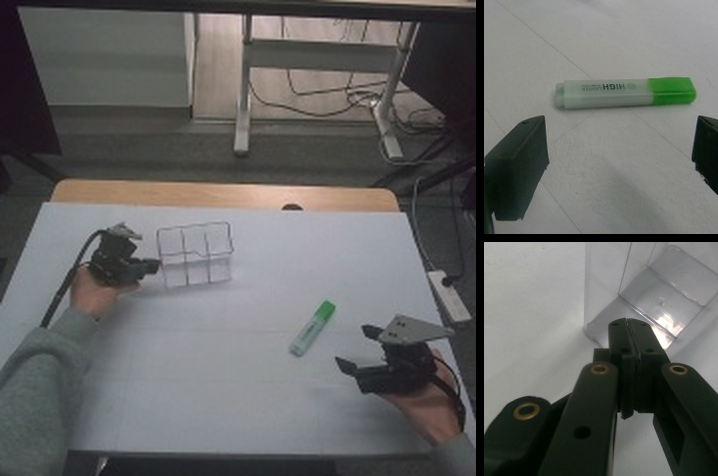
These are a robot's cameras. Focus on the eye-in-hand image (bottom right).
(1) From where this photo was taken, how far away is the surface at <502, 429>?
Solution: From where the picture was taken, the surface at <502, 429> is about 0.059 metres away.
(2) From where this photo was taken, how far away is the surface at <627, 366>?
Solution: From where the picture was taken, the surface at <627, 366> is about 0.086 metres away.
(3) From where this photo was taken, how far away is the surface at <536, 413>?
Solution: From where the picture was taken, the surface at <536, 413> is about 0.064 metres away.
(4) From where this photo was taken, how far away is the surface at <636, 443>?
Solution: From where the picture was taken, the surface at <636, 443> is about 0.127 metres away.
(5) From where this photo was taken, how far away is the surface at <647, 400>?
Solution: From where the picture was taken, the surface at <647, 400> is about 0.087 metres away.
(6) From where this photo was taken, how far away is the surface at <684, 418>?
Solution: From where the picture was taken, the surface at <684, 418> is about 0.062 metres away.
